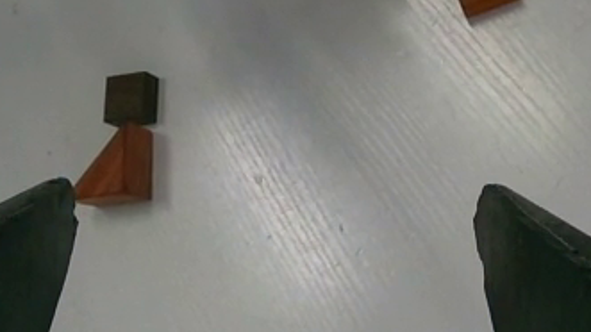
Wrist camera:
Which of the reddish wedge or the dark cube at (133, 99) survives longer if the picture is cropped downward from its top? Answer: the reddish wedge
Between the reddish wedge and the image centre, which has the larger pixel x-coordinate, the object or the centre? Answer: the centre
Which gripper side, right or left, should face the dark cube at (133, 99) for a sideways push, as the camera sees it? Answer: left
